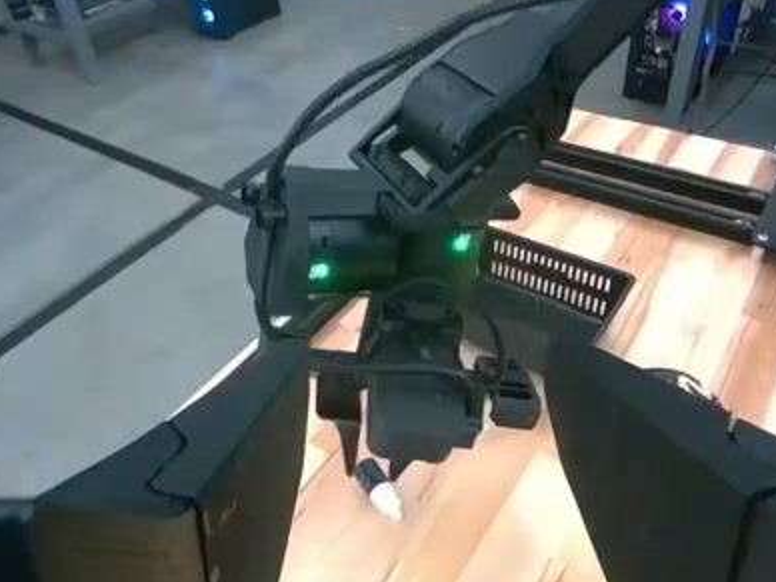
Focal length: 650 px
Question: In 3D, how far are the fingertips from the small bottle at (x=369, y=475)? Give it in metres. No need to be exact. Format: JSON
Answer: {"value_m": 0.39}

